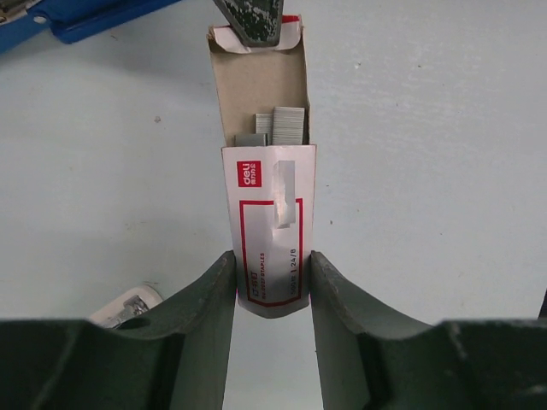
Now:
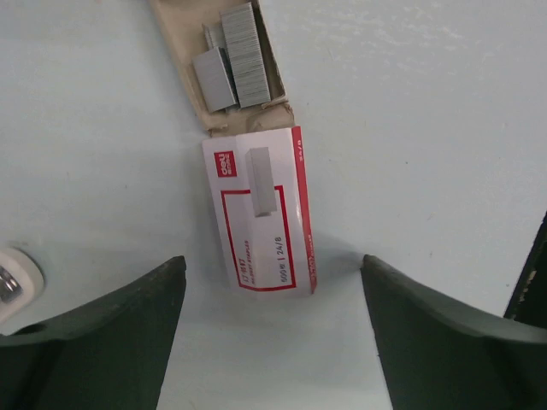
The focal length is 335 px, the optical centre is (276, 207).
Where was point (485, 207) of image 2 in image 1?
[510, 277]
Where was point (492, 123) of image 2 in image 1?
[510, 216]
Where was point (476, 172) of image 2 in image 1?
[500, 250]
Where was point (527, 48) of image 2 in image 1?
[530, 168]
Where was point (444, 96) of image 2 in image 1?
[473, 197]
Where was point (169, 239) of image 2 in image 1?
hidden
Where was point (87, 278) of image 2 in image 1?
hidden
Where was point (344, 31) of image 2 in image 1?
[403, 153]
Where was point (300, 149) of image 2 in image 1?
moved
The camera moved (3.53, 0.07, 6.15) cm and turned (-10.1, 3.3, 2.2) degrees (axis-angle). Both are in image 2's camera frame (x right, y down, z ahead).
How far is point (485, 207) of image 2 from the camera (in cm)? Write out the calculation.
In image 1: (510, 277)
Lens distortion: small
Corrected for the turn = (510, 277) rotated by (10.1, -3.3, -2.2) degrees = (480, 207)
Parallax in x = 480 - 485 = -5 px, too small to triangulate
Depth: about 15.1 cm
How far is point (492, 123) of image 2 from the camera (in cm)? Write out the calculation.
In image 1: (510, 216)
Lens distortion: small
Corrected for the turn = (510, 216) rotated by (10.1, -3.3, -2.2) degrees = (484, 149)
Parallax in y = 149 - 123 = 26 px
Pixels from centre = 149 - 207 = -58 px
Depth = (focal length * move down - pixels from centre * move ahead) / parallax = (335 * 0.07 - (-58) * 6.15) / 26 = (23.45 - (-356.7)) / 26 = 380.15 / 26 = 14.6 cm
